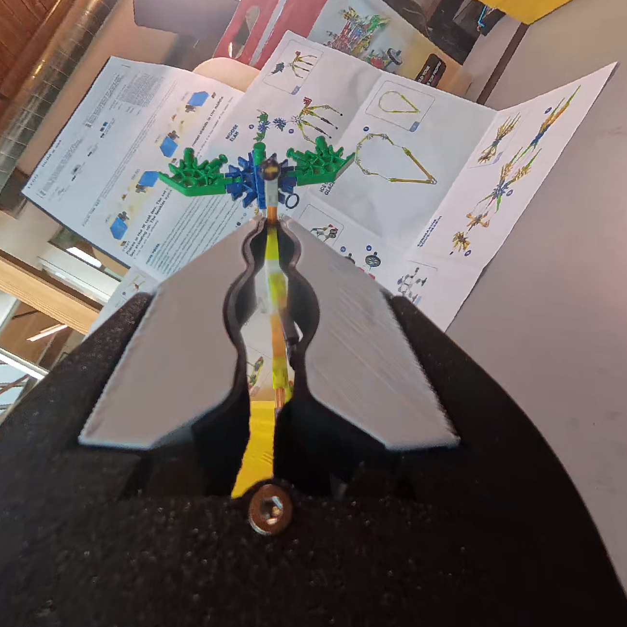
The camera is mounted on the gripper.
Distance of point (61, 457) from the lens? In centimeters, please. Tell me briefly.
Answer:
Point (61, 457) lies at roughly 6.2 cm from the camera.
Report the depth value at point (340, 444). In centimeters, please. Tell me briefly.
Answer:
In this image, the depth of point (340, 444) is roughly 7.3 cm.
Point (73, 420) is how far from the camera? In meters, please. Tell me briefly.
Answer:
The distance from the camera to point (73, 420) is 0.067 m.
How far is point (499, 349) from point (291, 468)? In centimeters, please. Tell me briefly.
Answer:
The segment joining point (499, 349) and point (291, 468) has a length of 18.3 cm.
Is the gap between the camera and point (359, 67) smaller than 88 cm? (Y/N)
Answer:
Y
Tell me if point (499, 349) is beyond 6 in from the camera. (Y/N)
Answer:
Y
